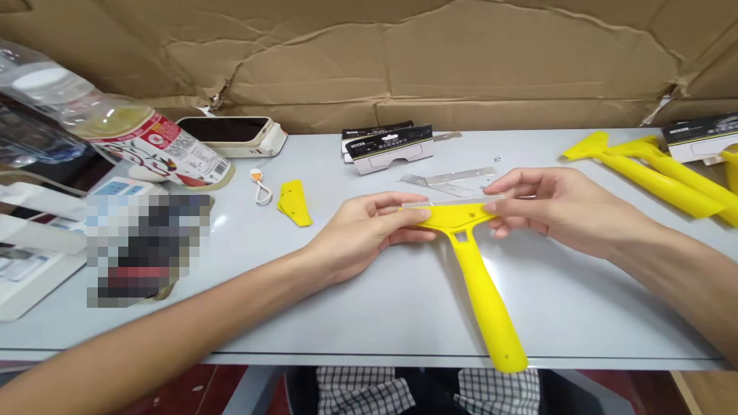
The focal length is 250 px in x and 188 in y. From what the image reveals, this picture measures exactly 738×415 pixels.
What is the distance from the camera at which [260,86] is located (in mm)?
391

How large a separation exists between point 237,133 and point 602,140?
57.9cm

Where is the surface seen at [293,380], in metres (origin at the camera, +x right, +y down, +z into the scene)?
(-0.122, 0.393, 0.472)

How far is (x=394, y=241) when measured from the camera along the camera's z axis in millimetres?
269

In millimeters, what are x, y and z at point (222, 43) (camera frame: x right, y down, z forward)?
(-179, -274, 351)

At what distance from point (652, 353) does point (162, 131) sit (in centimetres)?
55.5

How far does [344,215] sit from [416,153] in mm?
165

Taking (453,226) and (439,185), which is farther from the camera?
(439,185)

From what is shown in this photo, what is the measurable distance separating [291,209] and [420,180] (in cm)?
17.3

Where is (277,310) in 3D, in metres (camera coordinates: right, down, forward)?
(-0.078, 0.122, 0.246)

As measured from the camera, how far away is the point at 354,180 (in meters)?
0.357

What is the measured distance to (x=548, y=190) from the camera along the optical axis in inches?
7.75

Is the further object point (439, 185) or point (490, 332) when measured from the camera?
point (439, 185)

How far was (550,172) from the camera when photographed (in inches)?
7.63

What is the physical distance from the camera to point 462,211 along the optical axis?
0.228 meters

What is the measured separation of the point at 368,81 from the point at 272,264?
13.00 inches

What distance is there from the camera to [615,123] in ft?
1.080

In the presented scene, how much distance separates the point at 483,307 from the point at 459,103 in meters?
0.351

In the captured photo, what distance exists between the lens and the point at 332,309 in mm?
254

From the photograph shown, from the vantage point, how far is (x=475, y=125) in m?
0.376
